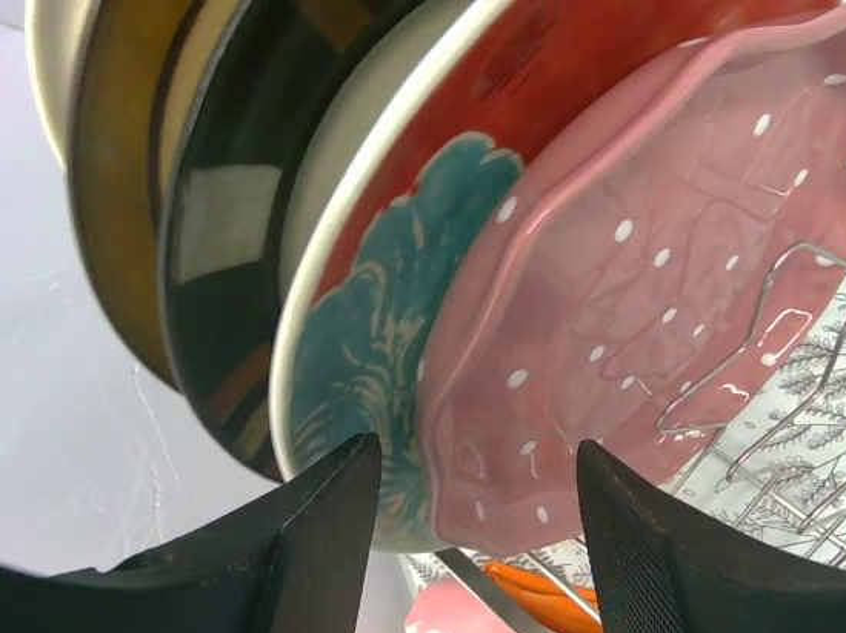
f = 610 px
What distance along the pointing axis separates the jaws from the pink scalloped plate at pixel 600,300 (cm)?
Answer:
roughly 4.7 cm
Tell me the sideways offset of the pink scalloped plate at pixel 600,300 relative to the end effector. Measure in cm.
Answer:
3.6 cm right
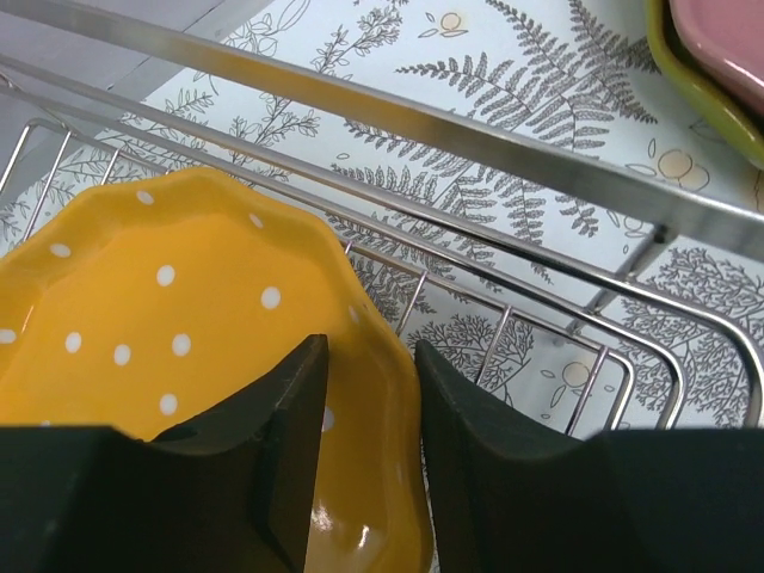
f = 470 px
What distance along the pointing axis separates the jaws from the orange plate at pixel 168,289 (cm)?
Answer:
roughly 2.2 cm
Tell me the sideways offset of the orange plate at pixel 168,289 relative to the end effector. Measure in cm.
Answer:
7.0 cm left
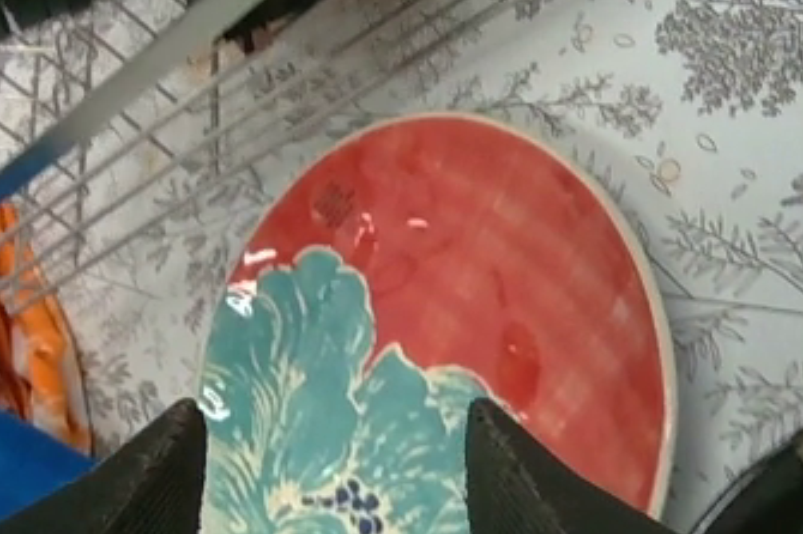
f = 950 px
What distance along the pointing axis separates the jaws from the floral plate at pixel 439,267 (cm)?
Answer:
roughly 14.9 cm
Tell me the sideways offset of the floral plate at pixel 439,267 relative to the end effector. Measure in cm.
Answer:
3.7 cm right
